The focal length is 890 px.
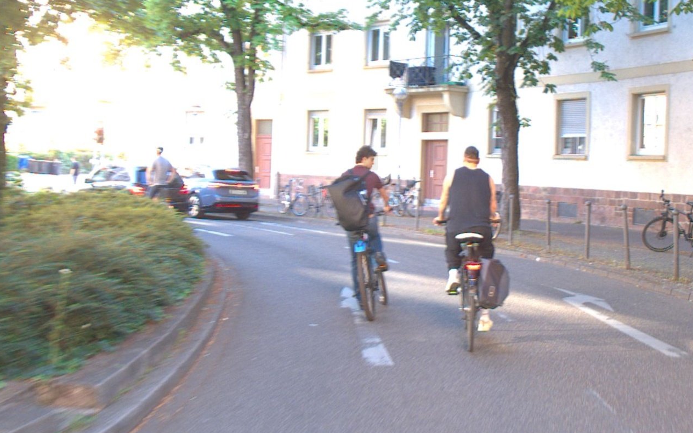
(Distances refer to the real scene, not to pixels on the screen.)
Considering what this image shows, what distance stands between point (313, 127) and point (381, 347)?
27.5 m

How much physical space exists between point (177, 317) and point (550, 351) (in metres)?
3.22

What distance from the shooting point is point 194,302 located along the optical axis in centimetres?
854

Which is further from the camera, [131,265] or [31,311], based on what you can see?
[131,265]

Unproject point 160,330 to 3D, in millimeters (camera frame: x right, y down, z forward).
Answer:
(-1461, 853, 7088)

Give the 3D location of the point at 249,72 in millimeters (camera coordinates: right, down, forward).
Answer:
(-3434, -4879, 31301)

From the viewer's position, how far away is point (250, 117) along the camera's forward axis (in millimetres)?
31635

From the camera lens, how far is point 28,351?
219 inches

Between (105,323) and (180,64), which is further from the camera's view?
(180,64)

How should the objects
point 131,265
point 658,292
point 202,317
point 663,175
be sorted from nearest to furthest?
point 131,265
point 202,317
point 658,292
point 663,175

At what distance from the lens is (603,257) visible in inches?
628

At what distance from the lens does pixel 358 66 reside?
32.7m

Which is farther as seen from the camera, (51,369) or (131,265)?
(131,265)

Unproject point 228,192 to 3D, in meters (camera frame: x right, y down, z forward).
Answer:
(-3.37, -0.67, 25.57)

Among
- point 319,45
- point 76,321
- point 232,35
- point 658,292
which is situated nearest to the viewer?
point 76,321

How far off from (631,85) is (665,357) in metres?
16.5

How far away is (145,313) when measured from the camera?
695 cm

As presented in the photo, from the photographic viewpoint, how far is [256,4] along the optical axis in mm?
30847

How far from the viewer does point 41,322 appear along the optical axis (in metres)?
5.96

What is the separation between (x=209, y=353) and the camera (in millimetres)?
7624

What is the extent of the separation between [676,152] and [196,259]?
1457 centimetres

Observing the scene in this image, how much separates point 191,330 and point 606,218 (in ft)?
58.2

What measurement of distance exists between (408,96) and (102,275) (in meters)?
24.7
